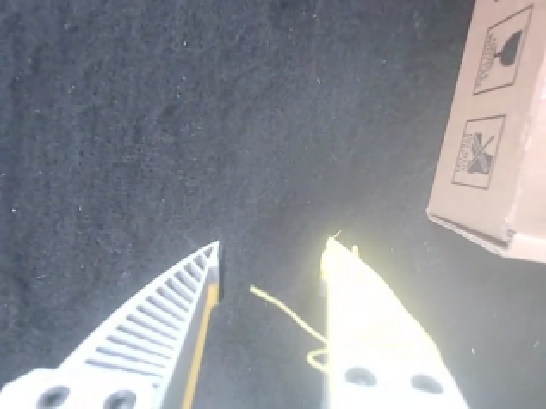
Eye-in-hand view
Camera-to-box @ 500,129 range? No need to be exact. 12 cm
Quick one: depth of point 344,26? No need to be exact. 15 cm
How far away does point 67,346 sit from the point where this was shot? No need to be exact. 16 cm
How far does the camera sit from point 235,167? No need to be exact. 15 cm
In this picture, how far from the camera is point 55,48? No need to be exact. 15 cm
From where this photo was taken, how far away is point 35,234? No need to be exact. 16 cm
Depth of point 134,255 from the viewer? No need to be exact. 16 cm
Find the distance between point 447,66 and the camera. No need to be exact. 15 cm
